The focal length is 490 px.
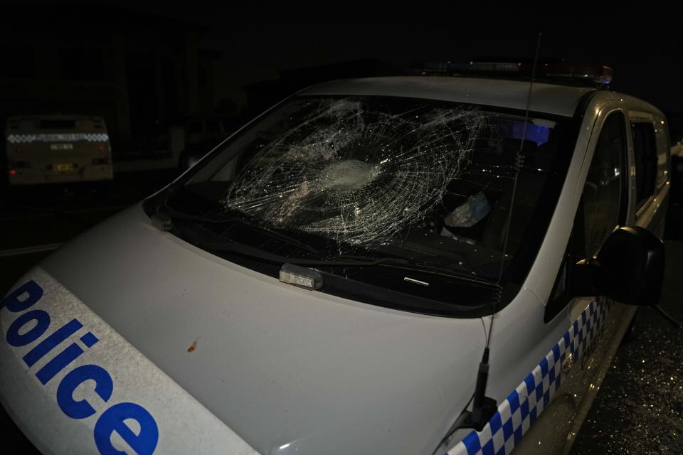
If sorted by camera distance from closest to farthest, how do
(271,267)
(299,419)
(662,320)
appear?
(299,419), (271,267), (662,320)

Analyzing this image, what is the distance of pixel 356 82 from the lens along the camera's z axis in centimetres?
234

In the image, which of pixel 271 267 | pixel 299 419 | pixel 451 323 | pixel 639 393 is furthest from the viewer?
pixel 639 393

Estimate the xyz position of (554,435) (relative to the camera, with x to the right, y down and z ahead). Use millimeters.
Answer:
(653, 638, 1500)

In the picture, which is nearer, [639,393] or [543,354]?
[543,354]

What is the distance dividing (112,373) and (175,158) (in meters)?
15.0

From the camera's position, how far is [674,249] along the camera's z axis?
223 inches

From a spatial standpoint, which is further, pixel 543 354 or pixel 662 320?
pixel 662 320

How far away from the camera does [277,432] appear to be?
103 centimetres

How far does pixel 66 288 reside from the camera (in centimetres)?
152

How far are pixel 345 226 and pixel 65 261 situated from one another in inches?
38.3

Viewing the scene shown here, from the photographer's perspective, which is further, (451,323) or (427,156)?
(427,156)

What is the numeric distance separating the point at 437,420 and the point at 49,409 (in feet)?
2.96

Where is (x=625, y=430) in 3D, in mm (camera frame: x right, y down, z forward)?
(1446, 1036, 2496)

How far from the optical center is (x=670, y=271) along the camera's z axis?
193 inches

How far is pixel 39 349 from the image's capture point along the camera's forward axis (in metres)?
1.31

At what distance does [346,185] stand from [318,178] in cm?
15

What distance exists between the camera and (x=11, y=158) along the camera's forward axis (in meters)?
7.79

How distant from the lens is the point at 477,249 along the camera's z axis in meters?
1.75

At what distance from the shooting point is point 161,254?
1.60 m

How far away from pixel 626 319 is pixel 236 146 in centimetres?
220

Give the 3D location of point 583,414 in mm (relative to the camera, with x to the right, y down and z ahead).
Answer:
(897, 694, 1817)

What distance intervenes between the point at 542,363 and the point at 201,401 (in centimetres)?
96
